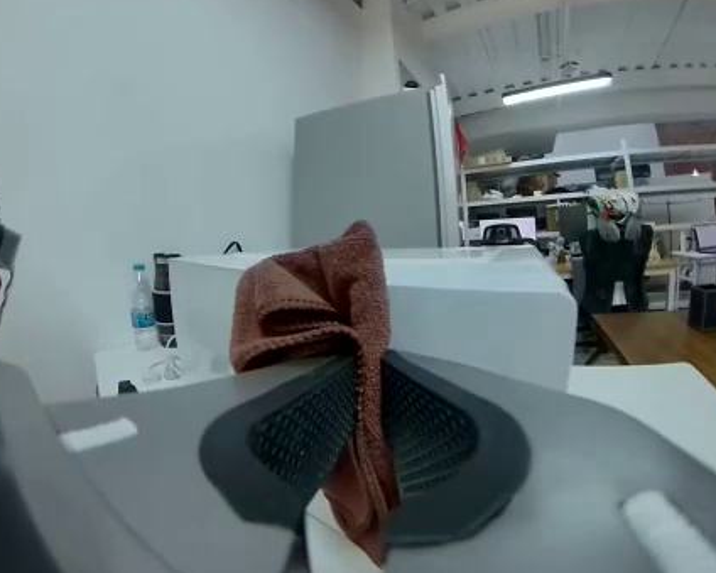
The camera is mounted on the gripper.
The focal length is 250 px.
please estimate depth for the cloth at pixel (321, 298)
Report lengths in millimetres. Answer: Approximately 118 mm.
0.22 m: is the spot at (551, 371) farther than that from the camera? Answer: No.
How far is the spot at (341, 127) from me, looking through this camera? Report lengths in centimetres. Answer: Close to 73.5 cm.
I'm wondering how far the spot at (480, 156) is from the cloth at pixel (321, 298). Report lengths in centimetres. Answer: Looks like 352.6 cm.
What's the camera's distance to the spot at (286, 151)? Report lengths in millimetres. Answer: It's roughly 939 mm from the lens.
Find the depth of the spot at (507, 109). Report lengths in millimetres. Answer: 2586 mm, roughly.
